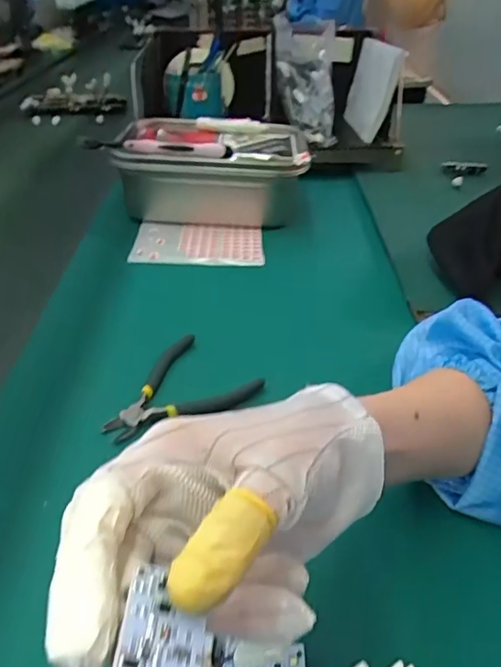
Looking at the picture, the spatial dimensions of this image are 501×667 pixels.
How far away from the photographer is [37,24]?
2.30 metres

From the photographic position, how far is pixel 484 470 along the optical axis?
0.32 m

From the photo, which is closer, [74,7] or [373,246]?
[373,246]

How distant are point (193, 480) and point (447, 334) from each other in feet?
0.92

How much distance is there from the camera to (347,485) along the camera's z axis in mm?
217

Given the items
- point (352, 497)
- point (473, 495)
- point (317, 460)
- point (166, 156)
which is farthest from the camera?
point (166, 156)

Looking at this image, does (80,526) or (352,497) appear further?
(352,497)

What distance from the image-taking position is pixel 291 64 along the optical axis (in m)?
0.83

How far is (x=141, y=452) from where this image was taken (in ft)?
0.60

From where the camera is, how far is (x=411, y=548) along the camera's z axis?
0.33 meters

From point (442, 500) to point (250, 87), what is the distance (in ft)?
3.09

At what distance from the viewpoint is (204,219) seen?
0.68 m

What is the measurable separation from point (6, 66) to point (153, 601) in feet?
5.48

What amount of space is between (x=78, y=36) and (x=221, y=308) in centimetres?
215.4

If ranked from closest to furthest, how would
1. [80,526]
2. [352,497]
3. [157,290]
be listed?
[80,526] → [352,497] → [157,290]

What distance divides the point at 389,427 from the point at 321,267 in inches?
19.27

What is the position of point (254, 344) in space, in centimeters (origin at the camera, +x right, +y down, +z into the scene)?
(0.7, 1.9, 85.8)

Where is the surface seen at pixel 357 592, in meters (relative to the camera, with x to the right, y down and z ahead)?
(0.063, 0.152, 0.308)

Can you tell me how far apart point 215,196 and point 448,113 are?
73.4 cm

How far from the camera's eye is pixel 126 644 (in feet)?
0.45

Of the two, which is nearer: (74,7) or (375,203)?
(375,203)

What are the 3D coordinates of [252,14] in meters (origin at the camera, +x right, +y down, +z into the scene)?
(0.010, -1.371, 2.246)

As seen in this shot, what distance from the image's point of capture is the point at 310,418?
20.7 centimetres
